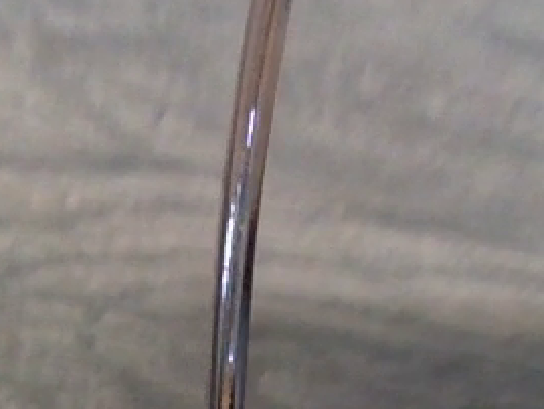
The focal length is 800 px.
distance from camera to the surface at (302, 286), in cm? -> 20.8 centimeters
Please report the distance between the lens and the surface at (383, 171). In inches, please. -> 8.8 inches
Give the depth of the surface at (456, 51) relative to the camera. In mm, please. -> 241 millimeters
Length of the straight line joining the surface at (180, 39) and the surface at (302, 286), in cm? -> 7.9 centimeters
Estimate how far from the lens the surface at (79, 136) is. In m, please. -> 0.212 meters
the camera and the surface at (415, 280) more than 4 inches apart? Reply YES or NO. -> YES
